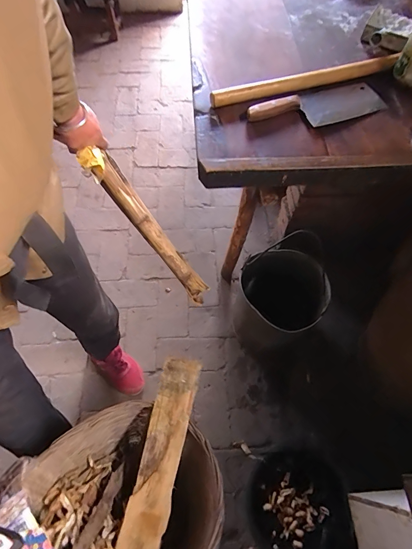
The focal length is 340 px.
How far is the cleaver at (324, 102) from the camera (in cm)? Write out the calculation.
Edge pixels: (248, 121), (379, 96)
True size ≈ 27.9 cm
Size in the image = √((379 - 248)² + (121 - 96)²) = 133 px
Depth = focal length × true size / size in the image = 340 × 27.9 / 133 = 71.3 cm
